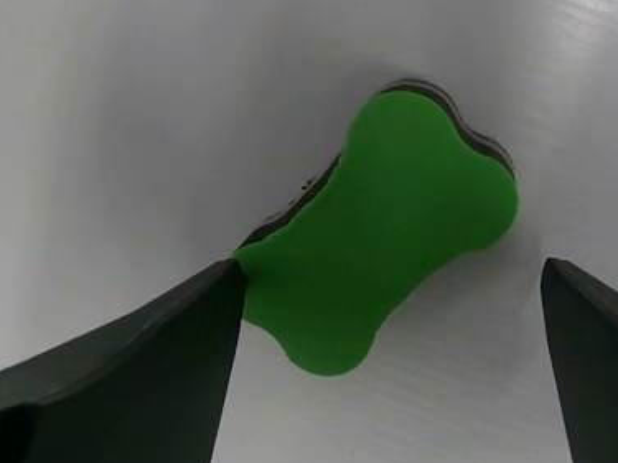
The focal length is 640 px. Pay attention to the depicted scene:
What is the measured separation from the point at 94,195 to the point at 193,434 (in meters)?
0.087

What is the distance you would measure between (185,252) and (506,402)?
0.100 m

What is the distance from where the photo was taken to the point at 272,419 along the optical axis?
20.3 centimetres

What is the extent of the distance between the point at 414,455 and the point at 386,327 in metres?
0.045

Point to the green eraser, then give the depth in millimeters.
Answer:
(386, 221), 144 millimeters

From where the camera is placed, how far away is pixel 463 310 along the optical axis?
0.169 m

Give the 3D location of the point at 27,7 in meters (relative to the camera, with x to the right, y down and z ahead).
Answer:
(-0.070, -0.056, 0.168)

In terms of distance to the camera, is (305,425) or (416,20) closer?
(416,20)

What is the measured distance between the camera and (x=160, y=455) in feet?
0.355

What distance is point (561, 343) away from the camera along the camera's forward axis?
0.132 meters

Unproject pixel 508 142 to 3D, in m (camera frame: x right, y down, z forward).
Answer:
(0.048, -0.021, 0.150)

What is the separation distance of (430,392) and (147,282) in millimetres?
88

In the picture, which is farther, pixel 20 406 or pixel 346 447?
pixel 346 447

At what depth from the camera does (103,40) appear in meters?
0.166

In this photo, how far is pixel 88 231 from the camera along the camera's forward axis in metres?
0.193

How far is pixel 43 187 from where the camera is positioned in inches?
7.51

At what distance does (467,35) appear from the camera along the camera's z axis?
5.63 inches

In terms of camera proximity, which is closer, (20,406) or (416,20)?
(20,406)
